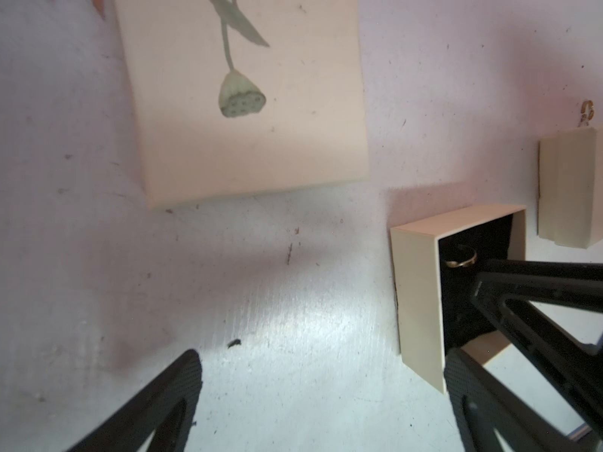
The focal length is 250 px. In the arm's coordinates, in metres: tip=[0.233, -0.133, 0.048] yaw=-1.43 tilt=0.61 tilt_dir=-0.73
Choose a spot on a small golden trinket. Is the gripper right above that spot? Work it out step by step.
Small golden trinket: at (586, 111)
Going straight down, the gripper lands at: (287, 323)
Error right in the picture: about 0.311 m
Error up in the picture: about 0.139 m
Picture right, in the arm's axes = (cos(yaw), sin(yaw)) = (cos(-1.43), sin(-1.43)) = (0.140, -0.990)
Picture up, in the arm's axes = (-sin(yaw), cos(yaw)) = (0.990, 0.140)
Move = error right * picture right + error up * picture up = 0.311 * (0.140, -0.990) + 0.139 * (0.990, 0.140) = (0.181, -0.288) m
New position = tip + move = (0.233, -0.133) + (0.181, -0.288) = (0.414, -0.421) m
Length of the move = sqrt(0.181^2 + (-0.288)^2) = 0.340 m
Lined up (within 0.02 m)? 0.340 >= 0.02, so no
